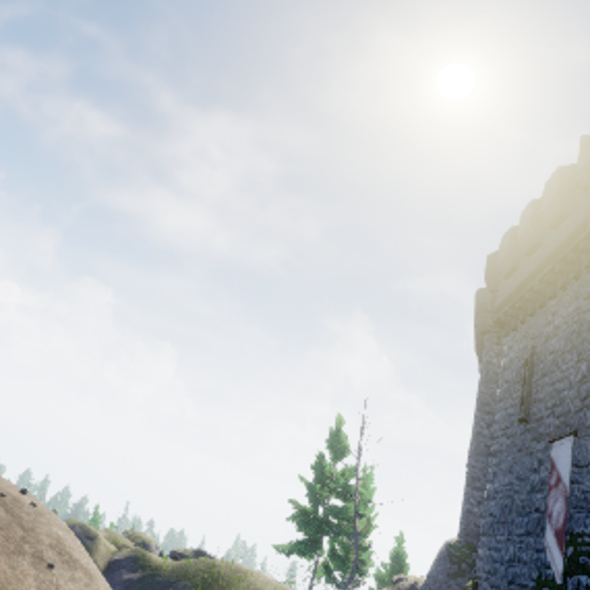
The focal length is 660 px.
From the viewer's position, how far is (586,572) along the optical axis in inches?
748

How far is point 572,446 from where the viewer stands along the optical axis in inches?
835

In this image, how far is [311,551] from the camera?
42295 millimetres

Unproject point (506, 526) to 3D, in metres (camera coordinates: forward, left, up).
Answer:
(25.39, -6.67, -7.40)

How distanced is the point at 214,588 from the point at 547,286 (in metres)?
18.0

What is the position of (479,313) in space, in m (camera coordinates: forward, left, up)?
(52.12, -12.74, -0.73)

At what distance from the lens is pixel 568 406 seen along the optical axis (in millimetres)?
22092

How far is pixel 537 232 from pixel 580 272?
3419 millimetres

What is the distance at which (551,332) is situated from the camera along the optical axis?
24877 mm

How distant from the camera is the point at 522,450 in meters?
25.3

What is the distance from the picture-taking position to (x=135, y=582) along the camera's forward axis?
30.9 meters

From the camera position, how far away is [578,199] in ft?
76.7

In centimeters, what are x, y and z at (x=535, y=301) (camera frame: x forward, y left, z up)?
(2719, -865, 11)

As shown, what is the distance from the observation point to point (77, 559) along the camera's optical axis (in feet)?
52.1
